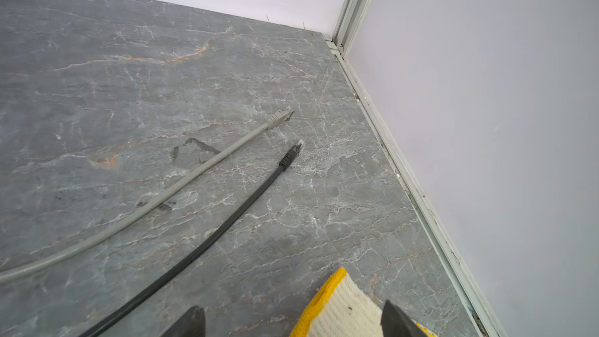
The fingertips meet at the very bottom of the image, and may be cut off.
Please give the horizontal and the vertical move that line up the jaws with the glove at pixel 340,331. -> right: 0.04 m; down: 0.07 m
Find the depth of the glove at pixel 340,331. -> 0.16 m
